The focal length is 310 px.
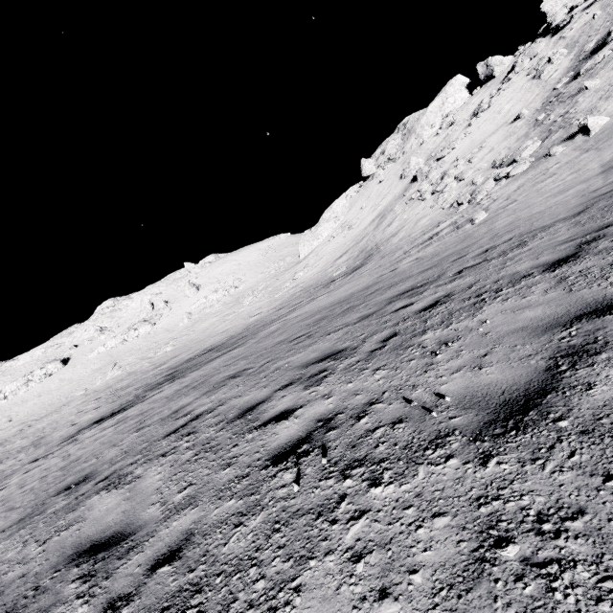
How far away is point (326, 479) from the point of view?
2580 mm

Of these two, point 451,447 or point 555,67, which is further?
point 555,67

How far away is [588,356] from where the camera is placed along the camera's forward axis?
2459 millimetres

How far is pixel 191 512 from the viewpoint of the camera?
10.2 ft

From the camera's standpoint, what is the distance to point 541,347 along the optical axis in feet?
9.57

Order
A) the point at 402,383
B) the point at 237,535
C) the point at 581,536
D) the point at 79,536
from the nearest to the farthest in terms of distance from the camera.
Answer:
1. the point at 581,536
2. the point at 237,535
3. the point at 402,383
4. the point at 79,536

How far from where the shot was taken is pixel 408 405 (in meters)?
3.07

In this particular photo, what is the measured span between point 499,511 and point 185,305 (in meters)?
58.9

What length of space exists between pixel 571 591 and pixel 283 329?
45.6 ft

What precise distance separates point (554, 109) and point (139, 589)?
29812mm

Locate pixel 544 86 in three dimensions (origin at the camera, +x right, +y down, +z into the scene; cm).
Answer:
(1875, -1731, 2414)

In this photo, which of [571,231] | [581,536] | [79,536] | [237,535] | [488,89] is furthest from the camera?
[488,89]

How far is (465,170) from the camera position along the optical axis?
24.6 metres

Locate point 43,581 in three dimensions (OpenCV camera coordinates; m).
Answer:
(-2.76, 2.89, 3.22)

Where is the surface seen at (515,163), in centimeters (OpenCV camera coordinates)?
(1299, -889, 1903)

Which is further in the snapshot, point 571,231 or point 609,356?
point 571,231

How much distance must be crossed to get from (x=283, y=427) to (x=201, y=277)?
212 feet

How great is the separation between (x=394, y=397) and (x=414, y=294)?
5.16m

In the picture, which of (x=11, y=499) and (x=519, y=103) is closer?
(x=11, y=499)

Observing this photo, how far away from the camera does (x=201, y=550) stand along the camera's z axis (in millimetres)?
2482

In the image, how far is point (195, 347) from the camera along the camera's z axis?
34.9 m

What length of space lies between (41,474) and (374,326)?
40.7ft

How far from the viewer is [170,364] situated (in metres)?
31.9
